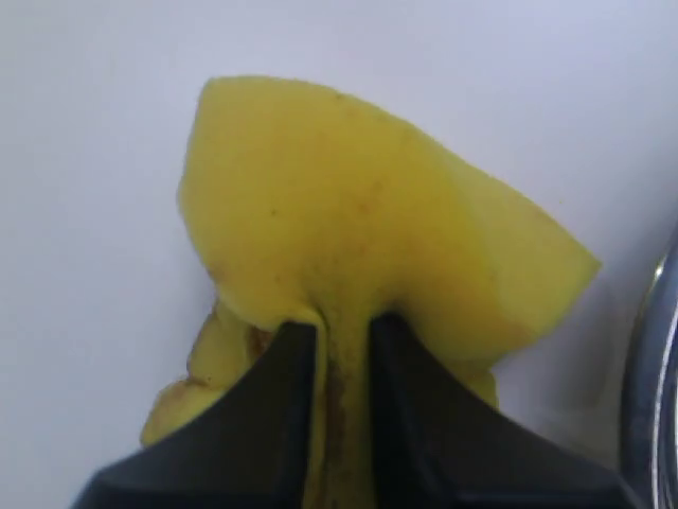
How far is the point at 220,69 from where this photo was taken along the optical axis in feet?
0.588

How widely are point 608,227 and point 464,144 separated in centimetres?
4.8

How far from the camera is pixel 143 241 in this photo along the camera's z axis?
18.0cm

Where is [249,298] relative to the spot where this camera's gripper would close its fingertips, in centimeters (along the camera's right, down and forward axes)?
(-2.2, -1.6, 0.2)

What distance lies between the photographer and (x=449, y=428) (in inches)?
2.71

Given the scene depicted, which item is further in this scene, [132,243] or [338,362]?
[132,243]

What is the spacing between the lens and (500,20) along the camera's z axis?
161mm

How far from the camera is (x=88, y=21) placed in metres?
0.191

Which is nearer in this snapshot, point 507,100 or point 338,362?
point 338,362

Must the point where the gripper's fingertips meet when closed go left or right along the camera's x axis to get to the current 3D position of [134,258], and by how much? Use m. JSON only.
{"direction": "left", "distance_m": 0.071}

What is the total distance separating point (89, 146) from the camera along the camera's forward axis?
0.187 metres

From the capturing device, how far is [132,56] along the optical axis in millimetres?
187

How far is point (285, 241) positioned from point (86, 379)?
0.345ft

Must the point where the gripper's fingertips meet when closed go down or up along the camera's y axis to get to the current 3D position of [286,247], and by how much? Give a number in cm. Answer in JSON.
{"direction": "up", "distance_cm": 2.8}

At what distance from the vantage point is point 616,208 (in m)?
0.152

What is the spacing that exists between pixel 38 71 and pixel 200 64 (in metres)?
0.064

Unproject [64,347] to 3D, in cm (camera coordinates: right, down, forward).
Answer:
(-9.5, 4.0, 18.3)

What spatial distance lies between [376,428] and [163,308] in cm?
10.0

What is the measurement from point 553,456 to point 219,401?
0.045 m

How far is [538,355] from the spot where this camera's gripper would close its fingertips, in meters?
0.065

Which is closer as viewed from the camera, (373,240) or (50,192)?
(373,240)

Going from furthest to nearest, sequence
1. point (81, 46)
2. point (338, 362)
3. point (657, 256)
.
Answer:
point (81, 46), point (657, 256), point (338, 362)

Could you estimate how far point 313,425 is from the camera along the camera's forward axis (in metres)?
0.105

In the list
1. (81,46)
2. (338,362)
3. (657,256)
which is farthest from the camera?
(81,46)

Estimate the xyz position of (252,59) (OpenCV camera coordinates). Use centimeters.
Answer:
(-2.9, -5.8, 17.7)

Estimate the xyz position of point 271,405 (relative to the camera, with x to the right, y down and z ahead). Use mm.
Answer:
(-9, 25, 75)

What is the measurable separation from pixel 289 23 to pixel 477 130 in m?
0.072
